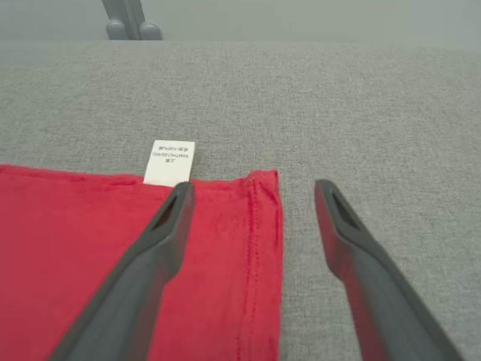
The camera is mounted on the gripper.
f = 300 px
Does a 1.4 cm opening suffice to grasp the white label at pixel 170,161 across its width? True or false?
false

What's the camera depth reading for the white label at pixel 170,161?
Roughly 18.6 cm.

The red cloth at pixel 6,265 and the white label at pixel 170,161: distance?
Around 10.1 cm, point to point.

